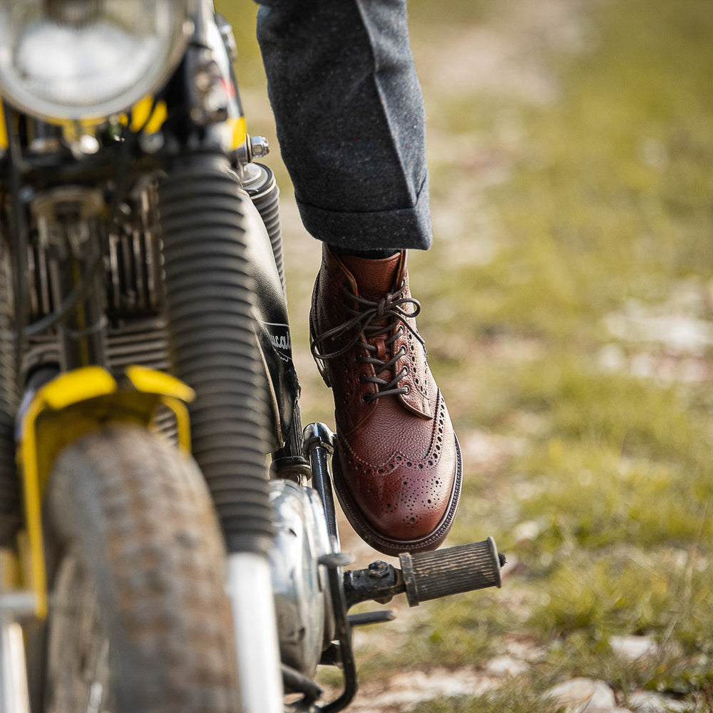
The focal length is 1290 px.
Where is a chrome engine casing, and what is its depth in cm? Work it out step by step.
Position in the image: (299, 575)
Edges: (291, 480), (306, 676)
Size in the image = √((306 − 291)² + (676 − 480)²) = 197 px
Physical size ≈ 14.0 cm
Depth = focal length × physical size / size in the image = 1290 × 14.0 / 197 = 91.7 cm
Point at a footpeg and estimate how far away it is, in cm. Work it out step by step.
Position in the image: (428, 575)
Edges: (344, 590), (503, 561)
Size in the image = √((503 − 344)² + (590 − 561)²) = 162 px
Physical size ≈ 12.5 cm
Depth = focal length × physical size / size in the image = 1290 × 12.5 / 162 = 99.5 cm
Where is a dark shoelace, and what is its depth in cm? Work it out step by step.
Position in the image: (371, 330)
Edges: (362, 398), (388, 293)
Size in the image = √((388 − 362)² + (398 − 293)²) = 108 px
Physical size ≈ 9.7 cm
Depth = focal length × physical size / size in the image = 1290 × 9.7 / 108 = 115.9 cm
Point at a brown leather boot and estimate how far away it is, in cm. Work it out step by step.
Position in the image: (384, 406)
Edges: (352, 256), (414, 551)
Size in the image = √((414 − 352)² + (551 − 256)²) = 301 px
Physical size ≈ 26.8 cm
Depth = focal length × physical size / size in the image = 1290 × 26.8 / 301 = 114.9 cm
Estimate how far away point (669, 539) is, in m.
1.500
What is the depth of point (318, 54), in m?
1.028
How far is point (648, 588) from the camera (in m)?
1.342
